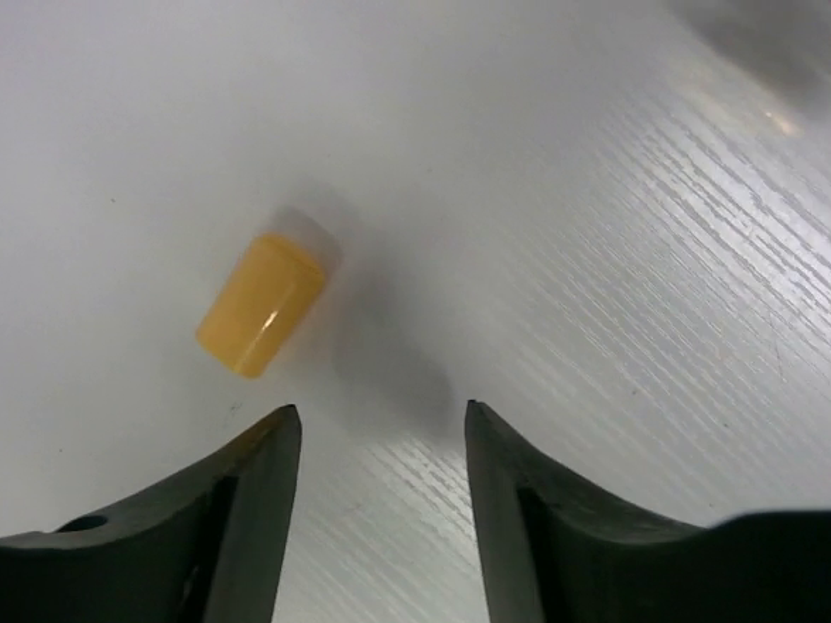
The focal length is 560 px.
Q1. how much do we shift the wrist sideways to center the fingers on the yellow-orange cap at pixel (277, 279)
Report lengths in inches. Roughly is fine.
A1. left by 1

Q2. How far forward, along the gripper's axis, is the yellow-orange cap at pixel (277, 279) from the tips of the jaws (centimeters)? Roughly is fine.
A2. 3

